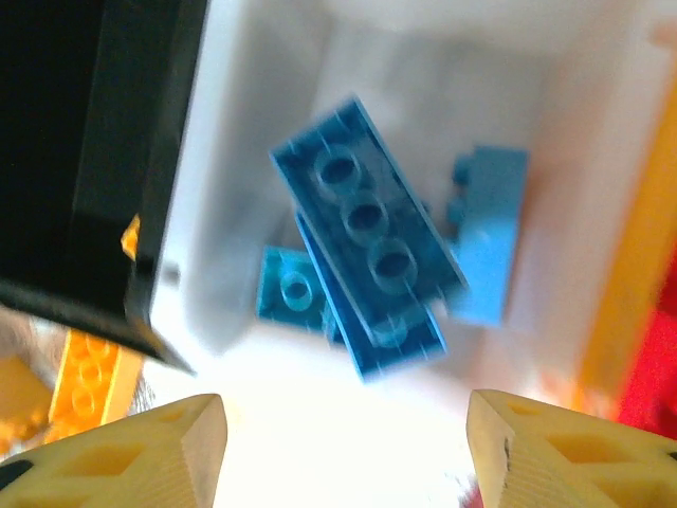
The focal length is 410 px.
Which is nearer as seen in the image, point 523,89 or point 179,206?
point 179,206

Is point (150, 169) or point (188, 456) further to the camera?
point (150, 169)

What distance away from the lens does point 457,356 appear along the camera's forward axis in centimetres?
18.4

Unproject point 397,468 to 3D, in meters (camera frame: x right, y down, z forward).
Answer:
(0.027, 0.103, 0.197)

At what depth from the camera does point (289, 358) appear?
8.04 inches

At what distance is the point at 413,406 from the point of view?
0.19 meters

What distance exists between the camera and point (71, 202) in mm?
221

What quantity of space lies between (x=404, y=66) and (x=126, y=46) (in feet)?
0.47

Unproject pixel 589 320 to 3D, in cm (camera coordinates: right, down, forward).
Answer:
(6.1, 1.6, 10.1)

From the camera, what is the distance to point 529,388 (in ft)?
0.35

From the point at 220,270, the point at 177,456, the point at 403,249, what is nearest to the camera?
the point at 177,456

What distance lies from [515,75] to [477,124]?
2.4cm

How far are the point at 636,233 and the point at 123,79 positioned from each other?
0.756 feet

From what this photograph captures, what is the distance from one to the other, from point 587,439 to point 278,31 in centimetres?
14.6

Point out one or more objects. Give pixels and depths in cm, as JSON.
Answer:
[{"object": "white container", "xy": [264, 65], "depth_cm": 14.0}]

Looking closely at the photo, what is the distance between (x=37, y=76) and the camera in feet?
0.64

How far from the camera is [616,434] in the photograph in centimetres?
6.9

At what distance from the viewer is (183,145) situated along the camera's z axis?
0.12m
